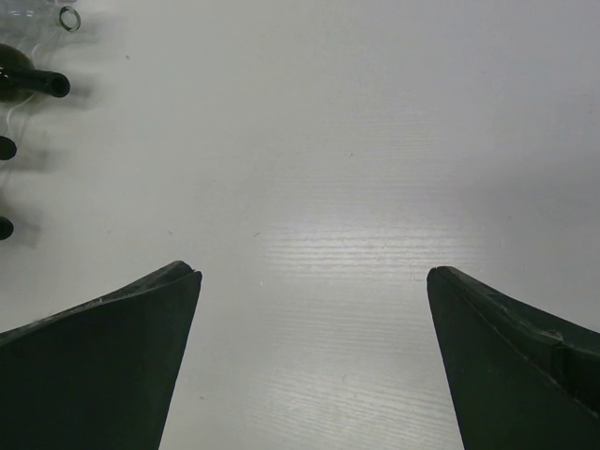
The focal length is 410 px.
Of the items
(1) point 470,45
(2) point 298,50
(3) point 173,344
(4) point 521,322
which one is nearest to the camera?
(4) point 521,322

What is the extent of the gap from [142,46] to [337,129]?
296 millimetres

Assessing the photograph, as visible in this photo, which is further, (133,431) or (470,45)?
(470,45)

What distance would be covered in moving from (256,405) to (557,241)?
0.938 feet

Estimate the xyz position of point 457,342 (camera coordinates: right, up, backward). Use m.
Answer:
(0.048, -0.036, -0.121)

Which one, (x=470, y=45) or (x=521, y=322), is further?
(x=470, y=45)

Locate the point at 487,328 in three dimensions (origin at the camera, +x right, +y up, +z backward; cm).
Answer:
(4.8, -2.6, -10.0)

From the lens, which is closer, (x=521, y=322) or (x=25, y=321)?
(x=521, y=322)

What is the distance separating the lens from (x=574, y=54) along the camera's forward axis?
1.003 ft

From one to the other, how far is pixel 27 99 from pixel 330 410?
1.861 ft

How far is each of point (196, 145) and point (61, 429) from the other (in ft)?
1.316

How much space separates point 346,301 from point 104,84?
1.375 ft

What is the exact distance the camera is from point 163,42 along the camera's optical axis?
1.624 ft

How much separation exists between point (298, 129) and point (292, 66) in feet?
0.235

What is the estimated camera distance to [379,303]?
1.103ft

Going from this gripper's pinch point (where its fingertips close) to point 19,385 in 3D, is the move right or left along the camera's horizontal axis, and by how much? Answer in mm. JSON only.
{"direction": "left", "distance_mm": 45}

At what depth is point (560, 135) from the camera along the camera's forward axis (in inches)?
11.84

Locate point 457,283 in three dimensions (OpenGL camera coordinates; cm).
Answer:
(4.8, -1.8, -12.2)

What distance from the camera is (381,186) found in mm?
353

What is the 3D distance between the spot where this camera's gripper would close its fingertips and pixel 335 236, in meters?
0.215

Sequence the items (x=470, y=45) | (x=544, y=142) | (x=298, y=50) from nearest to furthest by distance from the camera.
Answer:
1. (x=544, y=142)
2. (x=470, y=45)
3. (x=298, y=50)

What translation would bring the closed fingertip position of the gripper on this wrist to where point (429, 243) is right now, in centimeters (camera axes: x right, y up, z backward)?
(10.2, 0.3, -17.8)

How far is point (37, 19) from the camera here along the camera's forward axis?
538 mm

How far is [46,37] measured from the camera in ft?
1.832

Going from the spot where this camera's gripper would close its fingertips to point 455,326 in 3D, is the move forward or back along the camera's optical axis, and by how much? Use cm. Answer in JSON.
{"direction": "back", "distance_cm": 2.8}

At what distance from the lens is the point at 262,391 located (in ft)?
1.203

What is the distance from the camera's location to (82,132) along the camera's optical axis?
527 millimetres
